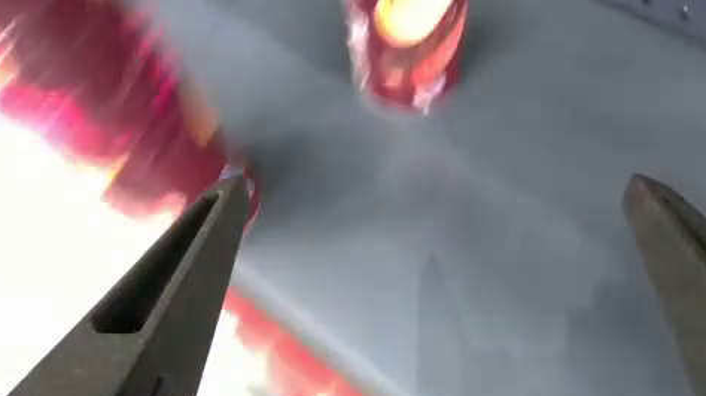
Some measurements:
Q: Please tell me whether point (259,197) or the blurred maroon can near (404,15) is farther from the camera.
A: point (259,197)
Q: What is the distance between the camera and point (367,140), in inches?
A: 11.6 in
Q: Where along the depth axis is point (128,70), counting from the camera, in inches?
A: 7.5 in
Q: Which is nearer to the camera, would you say: point (670,253) or point (93,94)?
A: point (670,253)
